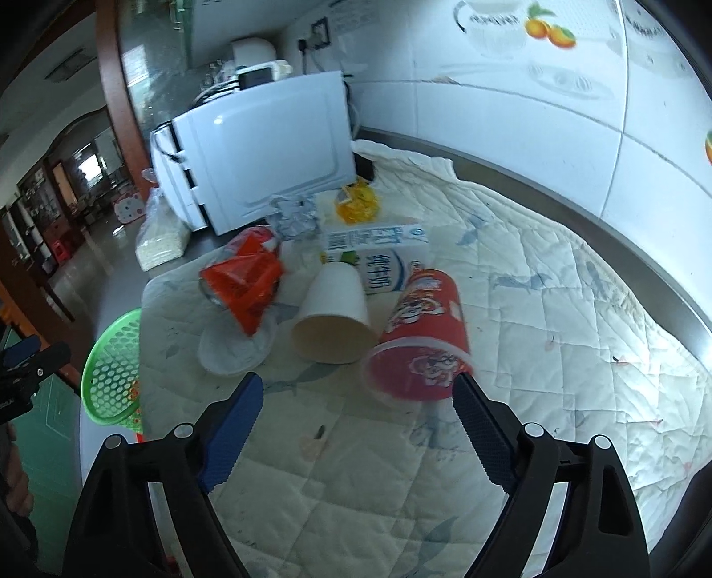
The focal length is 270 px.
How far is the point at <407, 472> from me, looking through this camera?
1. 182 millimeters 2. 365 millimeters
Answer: 1.
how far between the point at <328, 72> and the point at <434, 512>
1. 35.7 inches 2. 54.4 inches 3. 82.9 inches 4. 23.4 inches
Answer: 4.
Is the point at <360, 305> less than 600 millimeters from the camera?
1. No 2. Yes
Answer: 2.
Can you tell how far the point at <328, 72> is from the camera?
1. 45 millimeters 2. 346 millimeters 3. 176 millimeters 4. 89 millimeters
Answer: 2.
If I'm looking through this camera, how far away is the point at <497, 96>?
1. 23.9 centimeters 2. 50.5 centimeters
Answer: 1.
